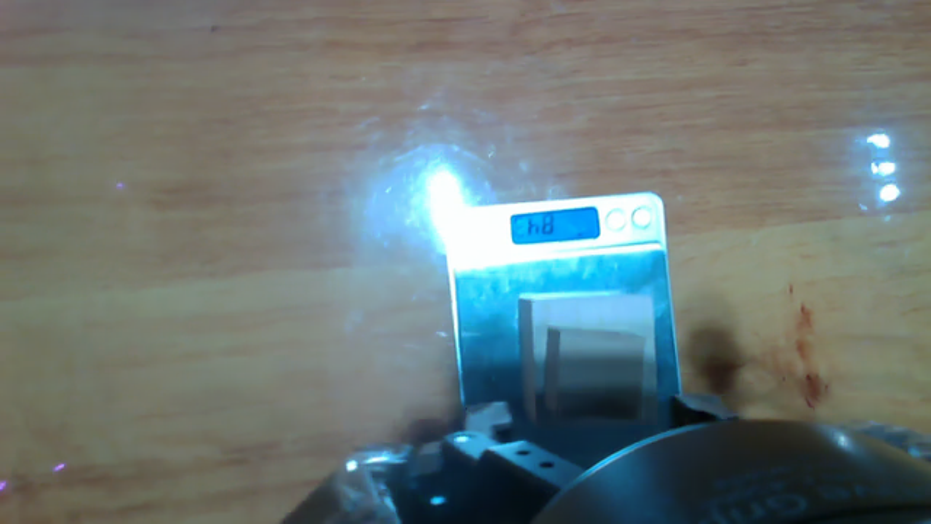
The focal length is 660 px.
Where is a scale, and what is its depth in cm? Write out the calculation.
Position in the image: (557, 261)
Opposite edges: (454, 326), (671, 307)
Apparent span = √((671 - 454)² + (326 - 307)²) = 218 px
Real span ≈ 10.4 cm
Distance = focal length · real span / apparent span = 660 · 10.4 / 218 = 31.5 cm
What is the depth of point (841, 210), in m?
0.332
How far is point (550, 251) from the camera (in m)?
0.315
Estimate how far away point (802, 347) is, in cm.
32.9
